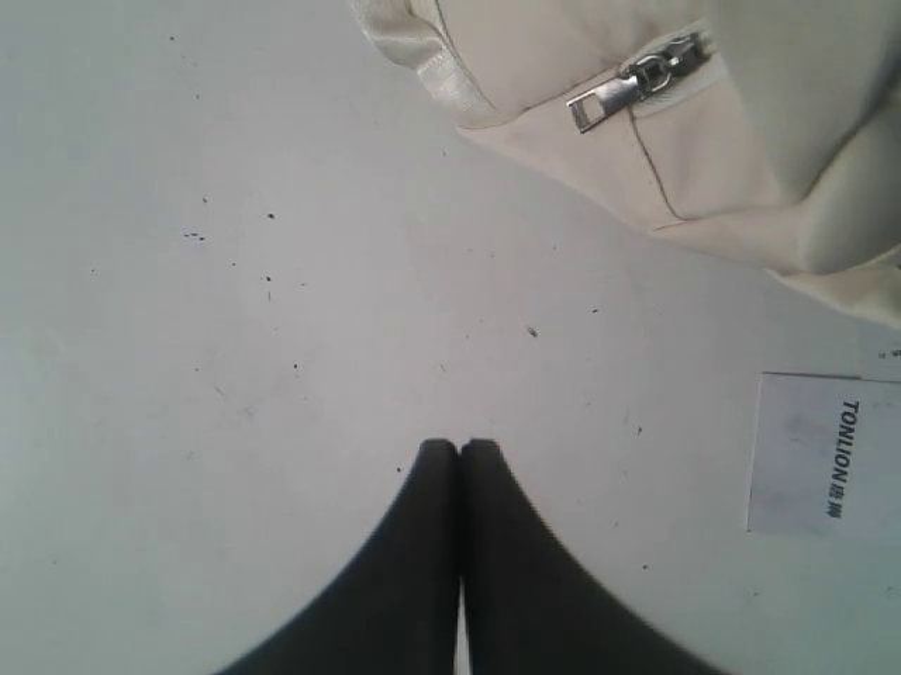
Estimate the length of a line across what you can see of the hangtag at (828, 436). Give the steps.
Actual span ≈ 6.8 cm
Endpoints: (822, 535), (832, 375)
Span in pixels = √((832 - 822)² + (535 - 375)²) = 160 px
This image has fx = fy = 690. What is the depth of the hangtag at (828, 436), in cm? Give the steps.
Depth = focal length · actual span / span in pixels = 690 · 6.8 / 160 = 29.3 cm
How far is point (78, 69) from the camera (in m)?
0.292
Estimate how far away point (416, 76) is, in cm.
27.6
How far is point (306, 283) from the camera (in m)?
0.297
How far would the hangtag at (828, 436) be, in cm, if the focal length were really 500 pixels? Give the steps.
Depth = focal length · actual span / span in pixels = 500 · 6.8 / 160 = 21.2 cm
